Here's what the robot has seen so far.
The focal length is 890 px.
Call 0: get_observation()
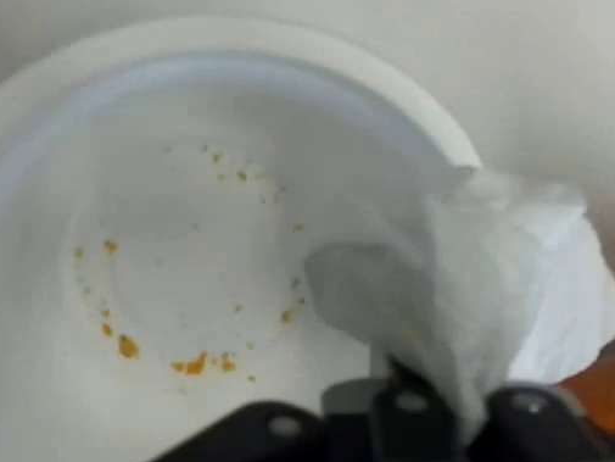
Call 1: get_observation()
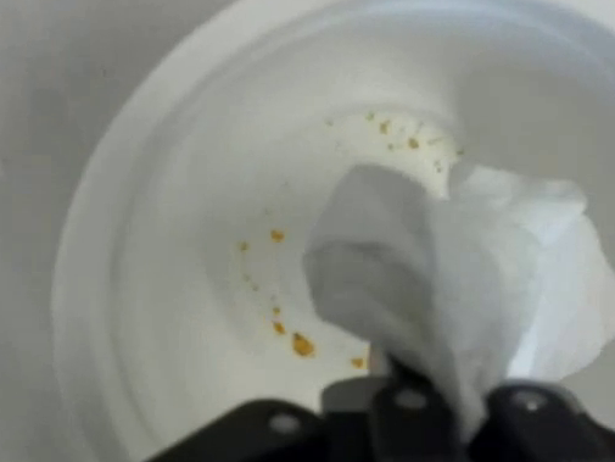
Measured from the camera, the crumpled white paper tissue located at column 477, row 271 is 14.2 cm away.
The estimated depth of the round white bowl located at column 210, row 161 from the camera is 23.5 cm.
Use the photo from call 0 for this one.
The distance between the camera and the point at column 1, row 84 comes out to 24.0 cm.
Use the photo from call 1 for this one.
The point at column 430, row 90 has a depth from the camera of 23.8 cm.
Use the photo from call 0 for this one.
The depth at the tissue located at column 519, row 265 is 14.5 cm.
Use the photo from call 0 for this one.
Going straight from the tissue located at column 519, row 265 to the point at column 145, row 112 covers 13.7 cm.
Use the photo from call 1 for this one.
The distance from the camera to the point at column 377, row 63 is 23.3 cm.
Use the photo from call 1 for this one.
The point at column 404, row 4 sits 21.1 cm from the camera.
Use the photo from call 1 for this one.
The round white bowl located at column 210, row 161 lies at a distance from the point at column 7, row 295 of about 6.6 cm.
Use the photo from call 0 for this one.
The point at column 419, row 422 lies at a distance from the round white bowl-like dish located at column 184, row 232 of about 15.1 cm.
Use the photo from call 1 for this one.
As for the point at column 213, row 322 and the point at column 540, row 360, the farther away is the point at column 213, row 322.
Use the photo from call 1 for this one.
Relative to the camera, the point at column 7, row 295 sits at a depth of 23.8 cm.
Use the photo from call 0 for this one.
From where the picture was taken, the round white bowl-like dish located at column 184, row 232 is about 26.4 cm away.
